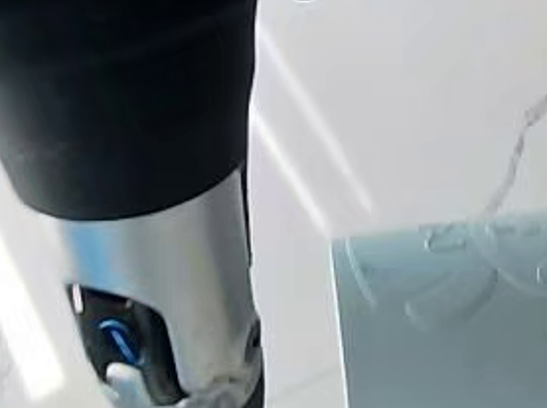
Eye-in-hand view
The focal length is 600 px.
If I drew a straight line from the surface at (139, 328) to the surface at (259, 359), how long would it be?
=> 2.3 cm
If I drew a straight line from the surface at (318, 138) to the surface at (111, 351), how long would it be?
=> 51.0 cm
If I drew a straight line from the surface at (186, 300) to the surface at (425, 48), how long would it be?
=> 52.3 cm
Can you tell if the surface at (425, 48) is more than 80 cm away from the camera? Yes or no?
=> no
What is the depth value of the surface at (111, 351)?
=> 7.6 cm
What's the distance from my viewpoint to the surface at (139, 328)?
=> 7.4 cm
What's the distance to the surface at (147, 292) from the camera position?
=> 7.2 cm
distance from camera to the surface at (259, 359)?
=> 9.0 cm
